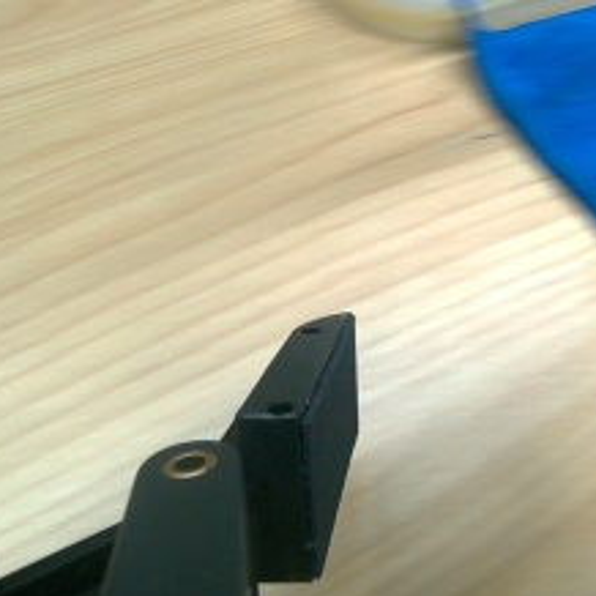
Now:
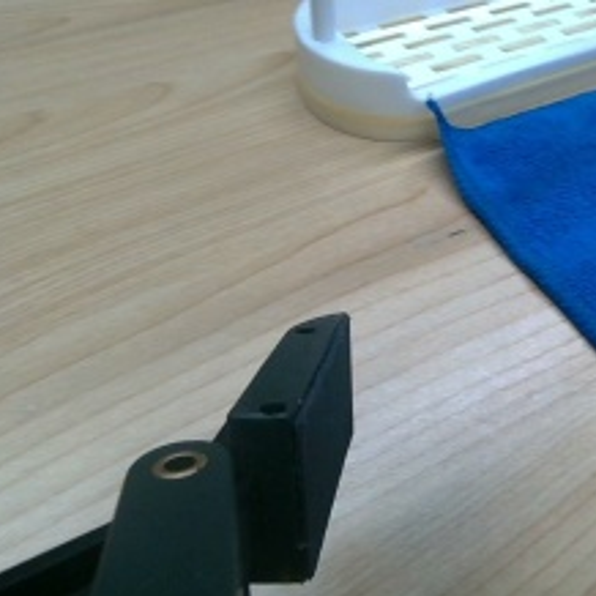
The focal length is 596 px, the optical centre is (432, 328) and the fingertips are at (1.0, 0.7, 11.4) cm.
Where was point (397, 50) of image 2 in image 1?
out of view
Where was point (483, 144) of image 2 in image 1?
[514, 46]
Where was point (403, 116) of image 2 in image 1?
[428, 15]
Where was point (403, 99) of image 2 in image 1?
out of view
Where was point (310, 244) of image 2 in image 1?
[335, 142]
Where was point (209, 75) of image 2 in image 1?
out of view
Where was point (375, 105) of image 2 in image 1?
[400, 3]
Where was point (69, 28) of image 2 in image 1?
out of view
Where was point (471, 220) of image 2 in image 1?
[501, 123]
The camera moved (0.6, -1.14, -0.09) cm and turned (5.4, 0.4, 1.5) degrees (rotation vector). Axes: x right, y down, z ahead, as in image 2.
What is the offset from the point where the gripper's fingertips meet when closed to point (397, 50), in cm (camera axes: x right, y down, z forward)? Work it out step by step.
In image 1: out of view, so can't triangulate
Depth ≈ 21.9 cm
Right of the camera = (x − centre x) × depth / focal length = (397 − 432) × 21.9 / 596 = -1.3 cm
Down from the camera = (y − centre y) × depth / focal length = (50 − 328) × 21.9 / 596 = -10.2 cm
Offset = (right, down, depth) − fingertips = (-1.3, -10.2, 21.9) − (1.0, 0.7, 11.4) = (-2.3, -10.9, 10.5) cm
Between the fingers? no
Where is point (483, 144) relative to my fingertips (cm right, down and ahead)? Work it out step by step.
In image 1: (514, 46)
Lens distortion: small
With the camera's turn undone = (514, 46) rotated by (-5.4, -0.4, -1.5) degrees = (500, 110)
Parallax in y = 110 − 144 = -34 px
Pixels from centre = 110 − 328 = -218 px
Depth = (focal length × move down − pixels from centre × move ahead) / parallax = (596 × (-1.14) − (-218) × (-0.09)) / (-34) = (-679.44 − 19.62) / (-34) = -699.06 / (-34) = 20.6 cm
Right of the camera = (x − centre x) × depth / focal length = (483 − 432) × 20.6 / 596 = 1.8 cm
Down from the camera = (y − centre y) × depth / focal length = (144 − 328) × 20.6 / 596 = -6.4 cm
Offset = (right, down, depth) − fingertips = (1.8, -6.4, 20.6) − (1.0, 0.7, 11.4) = (0.8, -7.1, 9.2) cm
Between the fingers? no
